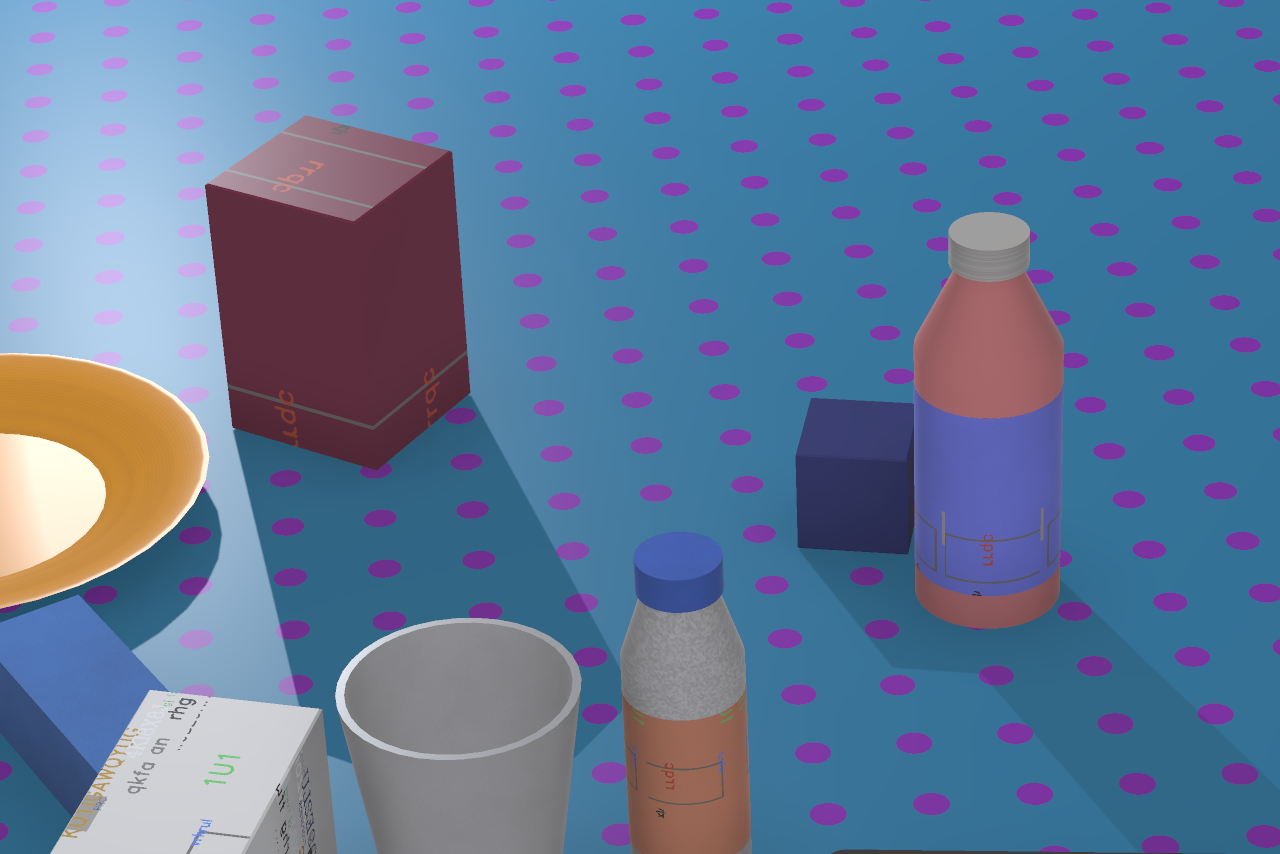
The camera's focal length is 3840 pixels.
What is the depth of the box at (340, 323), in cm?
160.1
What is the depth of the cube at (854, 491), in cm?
156.2
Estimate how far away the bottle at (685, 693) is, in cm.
130.1
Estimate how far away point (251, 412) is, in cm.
161.4
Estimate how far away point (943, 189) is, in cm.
178.3
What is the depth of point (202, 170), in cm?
183.1
